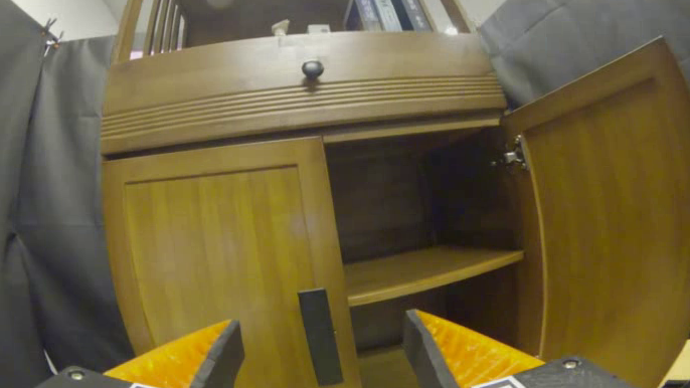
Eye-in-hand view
In this image, is the wooden shoe cabinet at (299, 98) over 0.79m away from the camera? Return JSON. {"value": false}
Give the depth of the point at (583, 59) relative to the camera. Report lengths in m. No need to be exact. Return JSON. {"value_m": 0.88}
At which pixel can you see an inner shelf, and how far away, in m? Return JSON. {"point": [425, 268], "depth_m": 0.50}
Estimate how far from the lens the point at (469, 112) is. Report lengths in m. No need to be exact. Return JSON. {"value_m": 0.44}
